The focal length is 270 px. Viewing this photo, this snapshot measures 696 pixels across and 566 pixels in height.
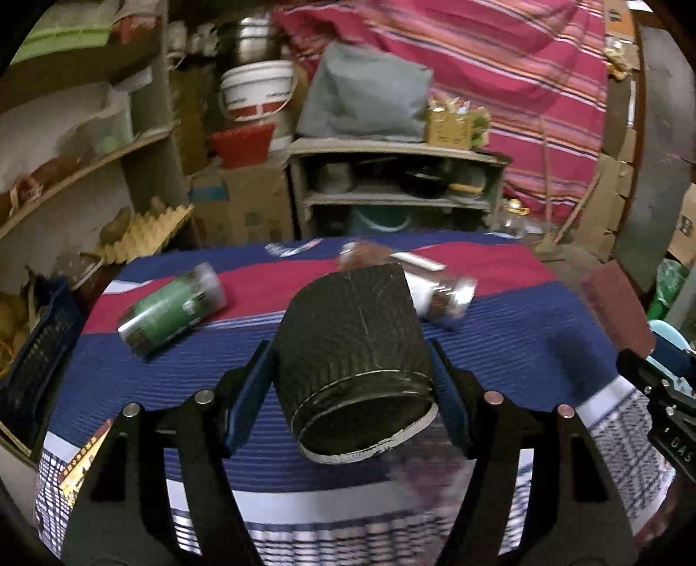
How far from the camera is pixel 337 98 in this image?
2.598 feet

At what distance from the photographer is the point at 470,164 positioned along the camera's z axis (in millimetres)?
850

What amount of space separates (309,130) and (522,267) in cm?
90.0

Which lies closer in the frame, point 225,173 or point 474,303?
point 474,303

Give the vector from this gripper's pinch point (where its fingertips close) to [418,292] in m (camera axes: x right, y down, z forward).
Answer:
(0.068, -0.020, 0.120)

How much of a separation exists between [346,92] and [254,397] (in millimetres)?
943

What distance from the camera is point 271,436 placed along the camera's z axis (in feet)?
0.591

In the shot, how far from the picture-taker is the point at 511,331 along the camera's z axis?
24.6cm

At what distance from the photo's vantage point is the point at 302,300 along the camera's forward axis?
125 millimetres

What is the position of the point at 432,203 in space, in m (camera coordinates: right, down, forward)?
(0.303, -0.264, 0.907)

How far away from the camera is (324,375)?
0.088 meters

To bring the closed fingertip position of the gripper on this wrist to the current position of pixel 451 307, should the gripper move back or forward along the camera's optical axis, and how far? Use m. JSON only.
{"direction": "forward", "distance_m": 0.104}

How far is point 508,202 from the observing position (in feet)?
3.647

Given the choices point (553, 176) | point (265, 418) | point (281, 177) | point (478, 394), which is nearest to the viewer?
point (478, 394)

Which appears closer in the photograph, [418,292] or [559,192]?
[418,292]

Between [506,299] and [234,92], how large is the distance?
1062 millimetres

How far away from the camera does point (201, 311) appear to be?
26.0 centimetres

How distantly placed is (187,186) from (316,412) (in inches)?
34.70

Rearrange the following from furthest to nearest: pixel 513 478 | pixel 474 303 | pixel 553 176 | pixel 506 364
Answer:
pixel 553 176 → pixel 474 303 → pixel 506 364 → pixel 513 478

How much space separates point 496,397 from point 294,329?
0.084 metres

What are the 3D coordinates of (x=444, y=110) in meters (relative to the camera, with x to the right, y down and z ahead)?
(0.320, -0.553, 0.728)

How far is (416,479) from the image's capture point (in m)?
0.143

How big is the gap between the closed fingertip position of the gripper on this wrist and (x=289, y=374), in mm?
39

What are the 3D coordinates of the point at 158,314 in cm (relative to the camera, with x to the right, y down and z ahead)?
(-19.5, 3.9, 22.6)

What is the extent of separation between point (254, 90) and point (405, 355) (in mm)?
1037

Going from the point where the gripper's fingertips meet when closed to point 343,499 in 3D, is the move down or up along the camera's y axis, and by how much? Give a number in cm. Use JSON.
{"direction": "down", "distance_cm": 12.1}

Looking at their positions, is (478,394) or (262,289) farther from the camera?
(262,289)
